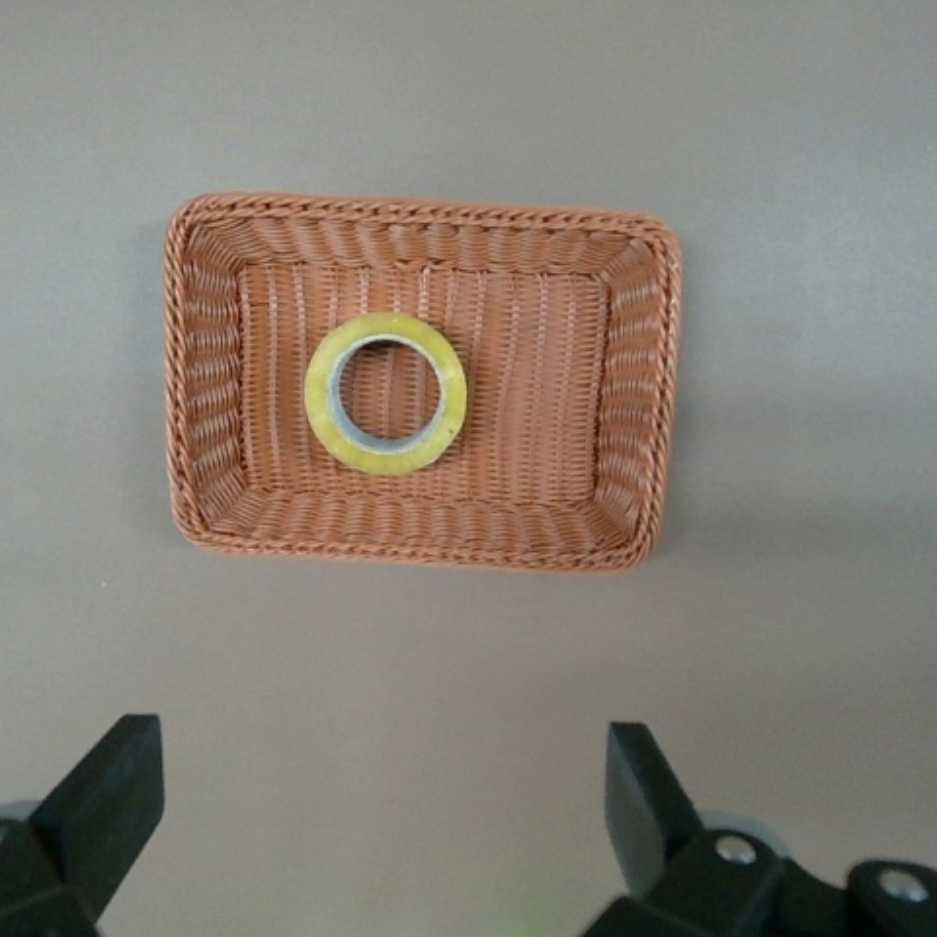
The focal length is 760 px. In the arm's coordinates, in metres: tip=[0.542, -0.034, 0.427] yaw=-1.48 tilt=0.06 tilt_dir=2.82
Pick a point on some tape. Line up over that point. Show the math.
Tape: pixel (369, 453)
Spot straight below the gripper: (433, 480)
Gap right in the image ~ -0.044 m
Gap up in the image ~ 0.025 m
Image right, in the arm's axes = (cos(yaw), sin(yaw)) = (cos(-1.48), sin(-1.48)) = (0.091, -0.996)
Image up, in the arm's axes = (-sin(yaw), cos(yaw)) = (0.996, 0.091)
Move = gap right * image right + gap up * image up = -0.044 * (0.091, -0.996) + 0.025 * (0.996, 0.091) = (0.021, 0.046) m
Goal = tip + move = (0.542, -0.034) + (0.021, 0.046) = (0.563, 0.012) m
Distance to move = sqrt(0.021**2 + 0.046**2) = 0.051 m
Lined up before the move (within 0.02 m)? 0.051 >= 0.02, so no
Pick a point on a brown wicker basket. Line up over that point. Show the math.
Brown wicker basket: pixel (555, 301)
Spot straight below the gripper: (433, 480)
Gap right in the image ~ 0.091 m
Gap up in the image ~ 0.132 m
Image right, in the arm's axes = (cos(yaw), sin(yaw)) = (cos(-1.48), sin(-1.48)) = (0.091, -0.996)
Image up, in the arm's axes = (-sin(yaw), cos(yaw)) = (0.996, 0.091)
Move = gap right * image right + gap up * image up = 0.091 * (0.091, -0.996) + 0.132 * (0.996, 0.091) = (0.140, -0.079) m
Goal = tip + move = (0.542, -0.034) + (0.140, -0.079) = (0.682, -0.113) m
Distance to move = sqrt(0.140**2 + (-0.079)**2) = 0.161 m
Lined up before the move (within 0.02 m)? 0.161 >= 0.02, so no
